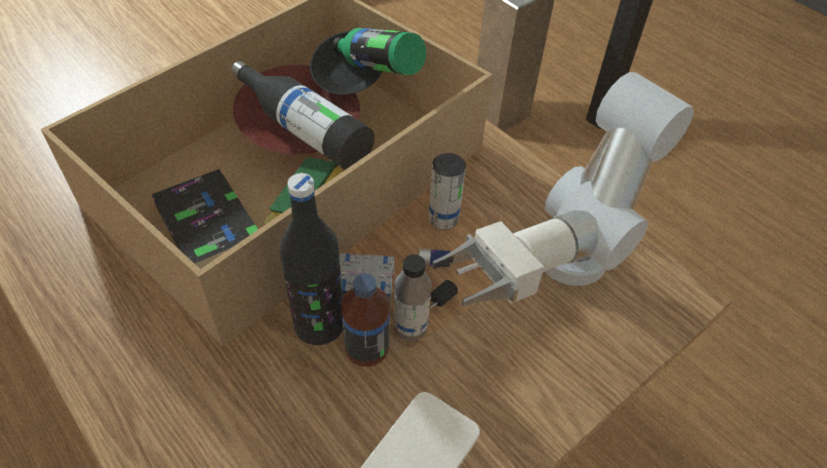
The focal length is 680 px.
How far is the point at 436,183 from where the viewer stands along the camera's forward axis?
1071 mm

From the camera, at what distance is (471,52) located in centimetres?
289.5

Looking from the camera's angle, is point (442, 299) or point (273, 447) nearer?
point (273, 447)

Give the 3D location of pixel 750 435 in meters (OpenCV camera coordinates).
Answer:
(0.898, 0.536, 1.807)

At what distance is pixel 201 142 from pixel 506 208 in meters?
0.58

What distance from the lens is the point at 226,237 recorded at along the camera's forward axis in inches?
42.69

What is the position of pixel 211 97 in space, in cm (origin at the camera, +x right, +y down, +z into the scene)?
(-36.9, -25.0, 123.6)

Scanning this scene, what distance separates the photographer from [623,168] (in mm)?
921

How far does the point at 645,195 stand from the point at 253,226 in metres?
1.67

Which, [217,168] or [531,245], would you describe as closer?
[531,245]

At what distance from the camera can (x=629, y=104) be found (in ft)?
3.00

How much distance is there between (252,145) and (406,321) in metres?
0.51

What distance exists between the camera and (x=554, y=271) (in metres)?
1.07

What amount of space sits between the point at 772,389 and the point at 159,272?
5.537 ft

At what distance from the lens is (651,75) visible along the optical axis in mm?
2830

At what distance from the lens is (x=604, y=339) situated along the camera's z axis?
1.02 metres

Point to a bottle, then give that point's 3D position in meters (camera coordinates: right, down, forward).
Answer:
(412,299), at (-0.002, 0.090, 0.922)

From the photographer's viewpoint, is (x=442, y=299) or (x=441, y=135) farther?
(x=441, y=135)
